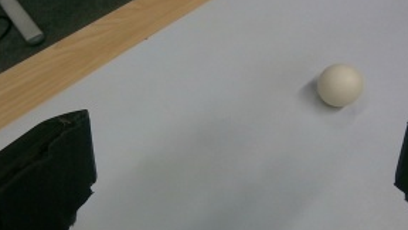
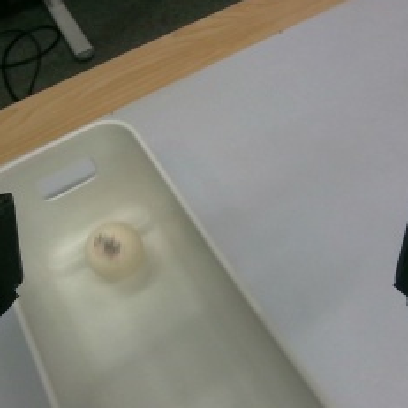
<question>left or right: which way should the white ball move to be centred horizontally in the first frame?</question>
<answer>Left.</answer>
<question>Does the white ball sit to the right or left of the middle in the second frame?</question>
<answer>Left.</answer>
